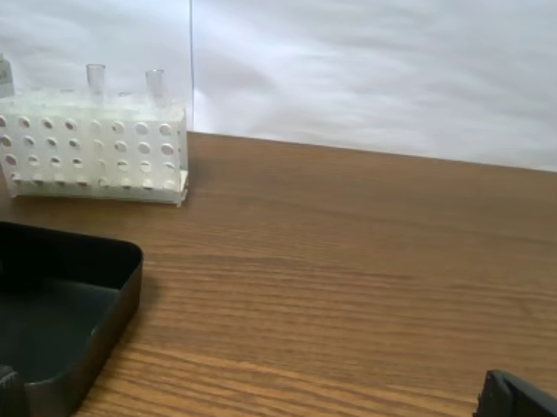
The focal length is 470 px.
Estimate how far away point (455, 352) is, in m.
0.323
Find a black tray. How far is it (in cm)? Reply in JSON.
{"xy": [43, 326], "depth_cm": 32.6}
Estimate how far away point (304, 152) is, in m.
0.584
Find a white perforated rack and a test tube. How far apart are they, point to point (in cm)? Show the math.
White perforated rack: pixel (90, 145), depth ≈ 44.2 cm
Test tube: pixel (160, 98), depth ≈ 45.3 cm
Offset across the image ≈ 8.0 cm
Depth offset = 45.3 - 44.2 = 1.1 cm
Total distance = sqrt(offset across the image^2 + depth offset^2) = sqrt(8.0^2 + 1.1^2) = 8.1 cm
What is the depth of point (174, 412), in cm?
27.5
